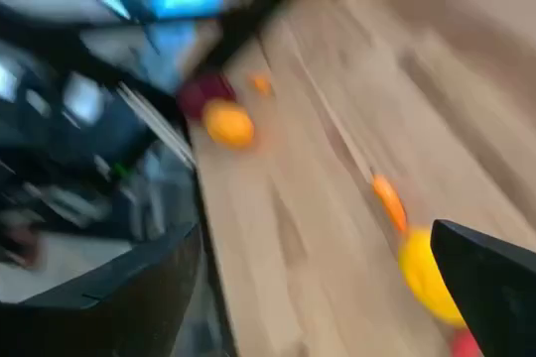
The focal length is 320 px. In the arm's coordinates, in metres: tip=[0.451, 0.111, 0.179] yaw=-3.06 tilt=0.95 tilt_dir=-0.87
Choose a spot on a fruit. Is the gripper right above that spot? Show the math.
Fruit: at (426, 273)
Going straight down, the gripper lands at: (463, 270)
Gap right in the image ≈ -0.014 m
Gap up in the image ≈ -0.004 m
Image right, in the arm's axes = (cos(yaw), sin(yaw)) = (cos(-3.06), sin(-3.06)) = (-0.997, -0.082)
Image up, in the arm's axes = (-sin(yaw), cos(yaw)) = (0.082, -0.997)
Move = gap right × image right + gap up × image up = -0.014 × (-0.997, -0.082) + (-0.004) × (0.082, -0.997) = (0.014, 0.005) m
Goal = tip + move = (0.451, 0.111) + (0.014, 0.005) = (0.465, 0.116) m
Length of the move = √(0.014² + 0.005²) = 0.015 m
Lined up (within 0.02 m)? 0.015 < 0.02, so yes
